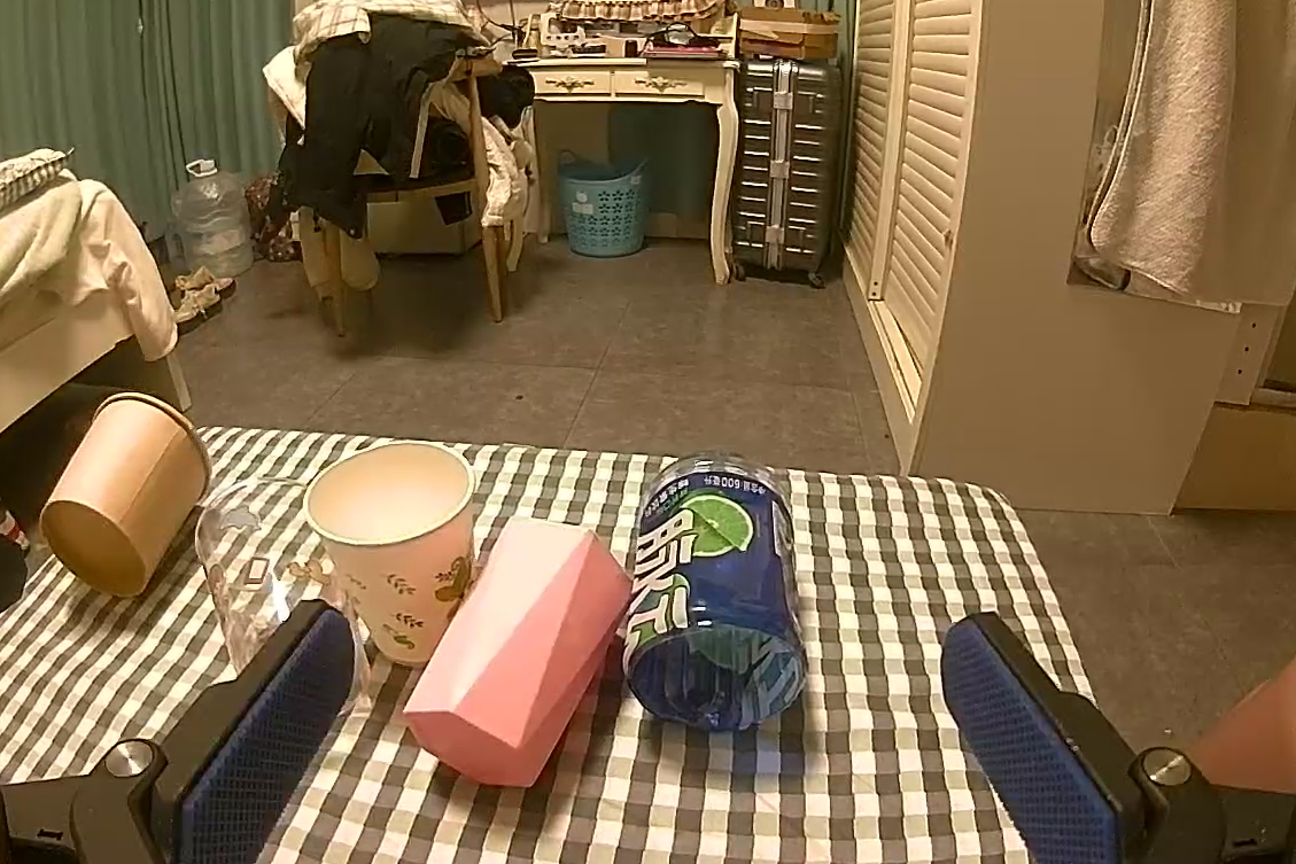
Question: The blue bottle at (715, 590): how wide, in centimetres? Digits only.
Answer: 6.2

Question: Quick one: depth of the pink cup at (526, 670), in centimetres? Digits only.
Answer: 22.7

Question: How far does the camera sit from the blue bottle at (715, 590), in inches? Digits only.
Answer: 9.4

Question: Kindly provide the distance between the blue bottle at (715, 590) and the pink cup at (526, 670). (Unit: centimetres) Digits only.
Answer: 7.1

